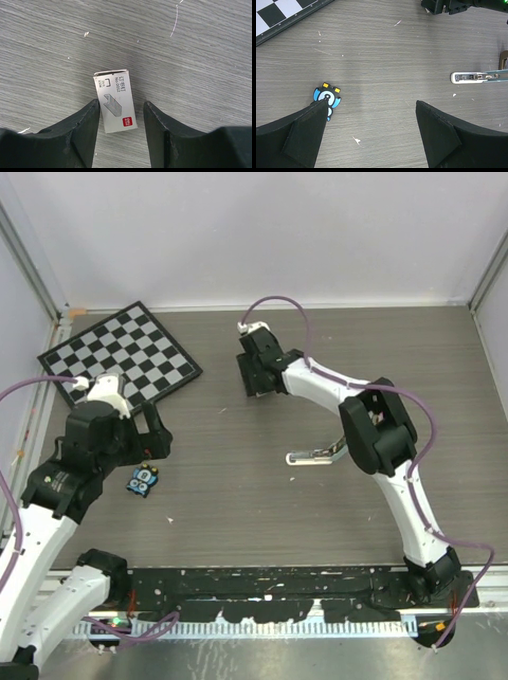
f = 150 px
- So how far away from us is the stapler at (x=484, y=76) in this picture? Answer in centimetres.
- I'd say 40.3 centimetres.
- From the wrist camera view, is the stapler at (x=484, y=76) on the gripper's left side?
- No
